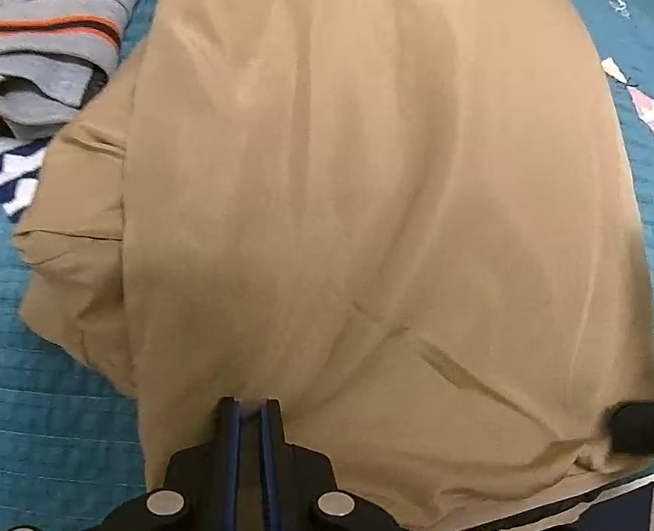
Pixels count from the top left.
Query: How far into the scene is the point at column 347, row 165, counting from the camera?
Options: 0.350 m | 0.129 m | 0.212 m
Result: 0.129 m
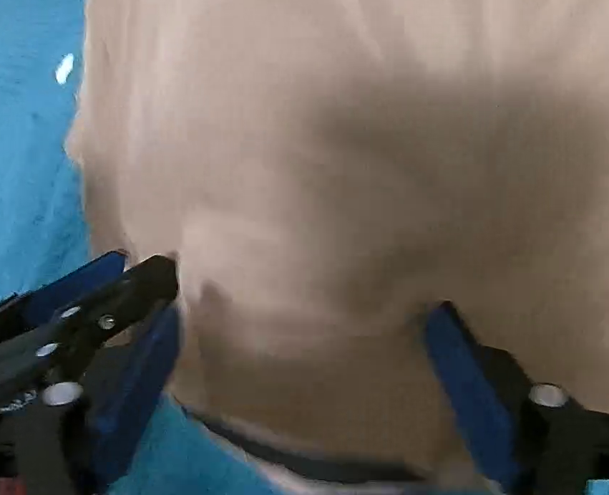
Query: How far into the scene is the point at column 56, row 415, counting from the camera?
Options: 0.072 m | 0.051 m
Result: 0.072 m
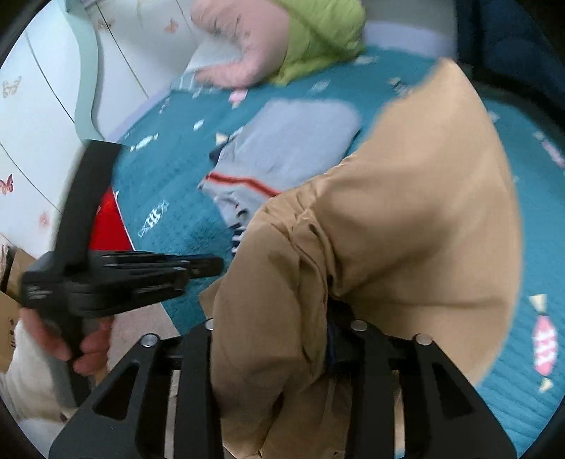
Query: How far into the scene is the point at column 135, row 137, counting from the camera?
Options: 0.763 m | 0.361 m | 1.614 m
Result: 0.763 m
